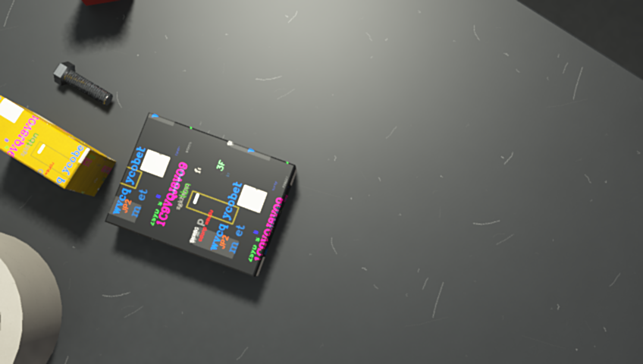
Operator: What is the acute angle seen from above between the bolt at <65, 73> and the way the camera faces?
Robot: 59 deg
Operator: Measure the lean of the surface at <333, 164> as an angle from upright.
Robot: 90 deg
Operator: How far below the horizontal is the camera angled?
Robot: 83 deg
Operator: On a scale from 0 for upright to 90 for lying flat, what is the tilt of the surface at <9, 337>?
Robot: 90 deg
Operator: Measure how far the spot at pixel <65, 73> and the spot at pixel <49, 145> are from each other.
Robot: 6.0 centimetres
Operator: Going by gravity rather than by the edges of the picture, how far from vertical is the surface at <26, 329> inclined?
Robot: 0 deg
